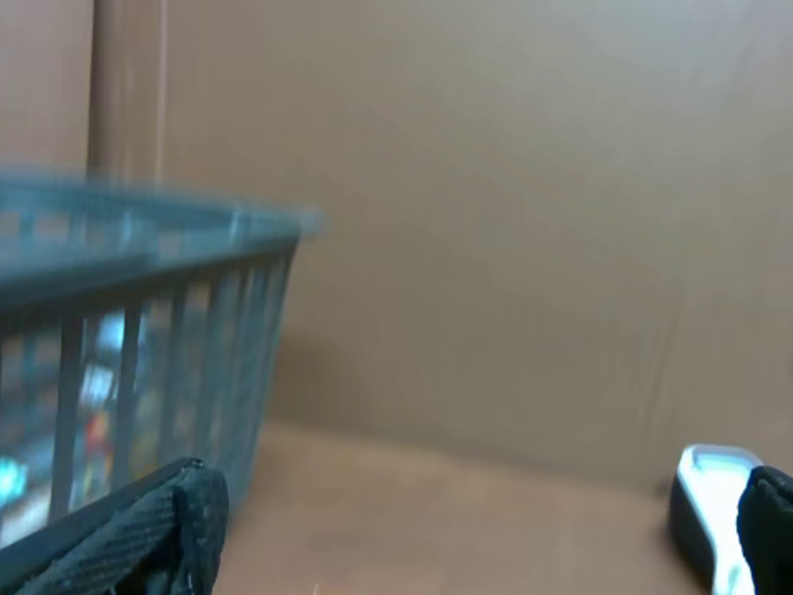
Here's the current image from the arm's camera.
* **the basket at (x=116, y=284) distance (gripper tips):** 22 cm
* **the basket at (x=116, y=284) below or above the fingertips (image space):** above
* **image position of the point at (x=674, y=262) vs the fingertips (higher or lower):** higher
